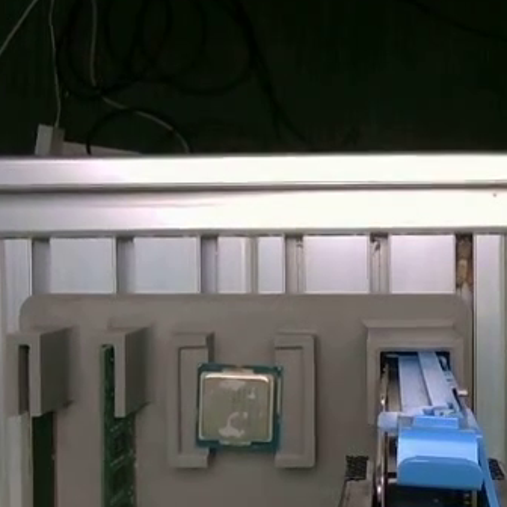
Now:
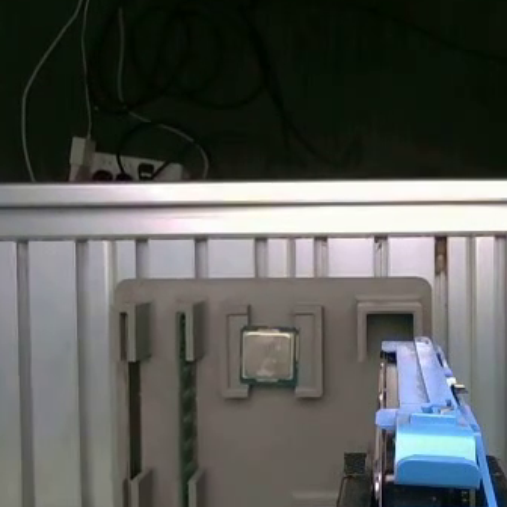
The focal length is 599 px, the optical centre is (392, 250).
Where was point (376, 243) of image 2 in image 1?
[372, 244]
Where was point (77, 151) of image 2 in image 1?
[44, 140]
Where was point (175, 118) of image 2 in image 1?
[153, 105]
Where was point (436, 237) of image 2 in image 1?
[458, 235]
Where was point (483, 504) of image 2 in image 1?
on the gripper
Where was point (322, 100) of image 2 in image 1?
[315, 84]
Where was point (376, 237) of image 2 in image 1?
[373, 235]
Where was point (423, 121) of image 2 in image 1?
[427, 107]
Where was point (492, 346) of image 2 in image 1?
out of view
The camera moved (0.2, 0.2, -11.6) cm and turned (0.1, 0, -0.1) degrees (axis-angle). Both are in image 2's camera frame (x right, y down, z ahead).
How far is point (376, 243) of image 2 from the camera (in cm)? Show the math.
Same point in image 1: (372, 244)
Lens distortion: small
Without the rotation = (372, 244) rotated by (-0.1, 0, 0.1) degrees = (372, 245)
Disparity in x = 372 - 376 = -4 px, too small to triangulate
Depth by eye: about 40.0 cm
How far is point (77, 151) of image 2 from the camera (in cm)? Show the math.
Same point in image 1: (44, 140)
Lens distortion: small
Without the rotation = (44, 140) rotated by (-0.1, 0, 0.1) degrees = (44, 140)
Disparity in x = 44 - 77 = -33 px
Pixels from centre = 44 - 392 = -348 px
Depth = (focal length * move right - pixels from centre * move ahead) / disparity = (599 * 0.2 - (-348) * (-11.6)) / (-33) = (119.8 - 4036.8) / (-33) = -3917 / (-33) = 118.7 cm
